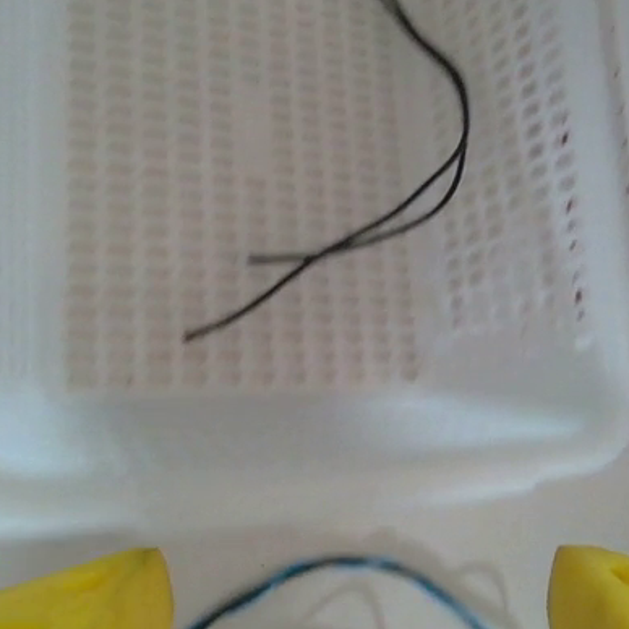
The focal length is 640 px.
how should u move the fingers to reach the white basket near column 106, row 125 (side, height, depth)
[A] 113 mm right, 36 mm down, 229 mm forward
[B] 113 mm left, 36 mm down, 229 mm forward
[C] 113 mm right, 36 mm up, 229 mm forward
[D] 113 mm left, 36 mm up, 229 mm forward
[D]

